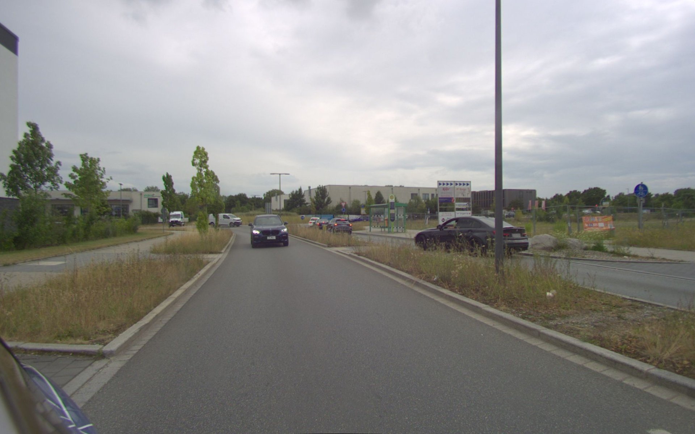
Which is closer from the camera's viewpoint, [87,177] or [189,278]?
[189,278]

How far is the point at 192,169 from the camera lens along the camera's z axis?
76.2ft

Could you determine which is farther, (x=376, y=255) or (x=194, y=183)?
(x=194, y=183)

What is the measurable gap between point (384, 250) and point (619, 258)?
7959 mm

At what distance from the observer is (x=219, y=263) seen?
1245 centimetres

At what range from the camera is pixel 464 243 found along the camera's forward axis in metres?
8.95

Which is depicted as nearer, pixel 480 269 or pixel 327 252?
pixel 480 269

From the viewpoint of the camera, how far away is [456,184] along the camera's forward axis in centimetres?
2105

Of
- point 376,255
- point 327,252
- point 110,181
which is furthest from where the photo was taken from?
point 110,181

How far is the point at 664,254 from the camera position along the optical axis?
12.7 metres

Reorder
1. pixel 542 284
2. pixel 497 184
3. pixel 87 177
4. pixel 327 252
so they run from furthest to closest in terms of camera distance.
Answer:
pixel 87 177
pixel 327 252
pixel 497 184
pixel 542 284

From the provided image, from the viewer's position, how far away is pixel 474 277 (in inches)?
253

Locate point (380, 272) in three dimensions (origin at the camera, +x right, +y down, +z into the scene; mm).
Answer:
(975, 1401, 9127)

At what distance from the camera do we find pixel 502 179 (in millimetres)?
6723

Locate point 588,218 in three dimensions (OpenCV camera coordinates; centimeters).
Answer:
(1442, 17, 2115)

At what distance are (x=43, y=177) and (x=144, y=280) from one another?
1722 cm

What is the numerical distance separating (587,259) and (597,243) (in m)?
2.68

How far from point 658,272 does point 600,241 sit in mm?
4707

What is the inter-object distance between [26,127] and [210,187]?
33.5 feet

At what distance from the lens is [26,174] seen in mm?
19573

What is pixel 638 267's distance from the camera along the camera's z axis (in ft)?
32.7

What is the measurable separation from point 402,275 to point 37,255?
46.9ft

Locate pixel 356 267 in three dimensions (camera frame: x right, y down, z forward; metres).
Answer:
(0.41, 1.43, 10.32)
